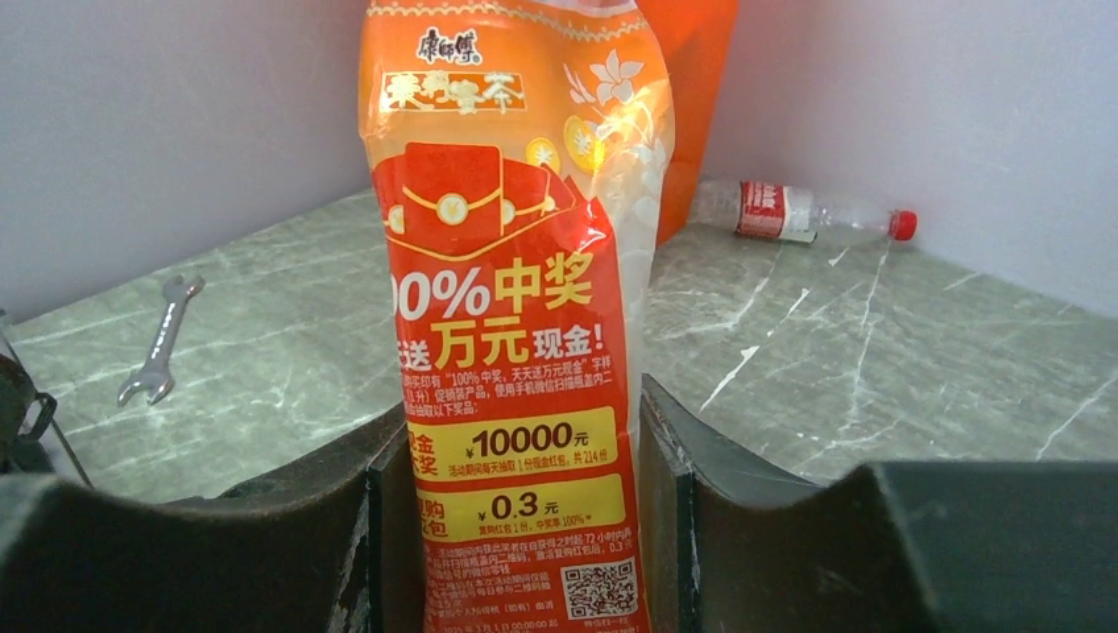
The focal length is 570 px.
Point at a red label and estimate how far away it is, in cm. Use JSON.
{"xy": [762, 197], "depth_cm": 61.8}
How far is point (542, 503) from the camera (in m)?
0.096
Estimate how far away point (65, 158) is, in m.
0.496
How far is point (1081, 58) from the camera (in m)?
0.484
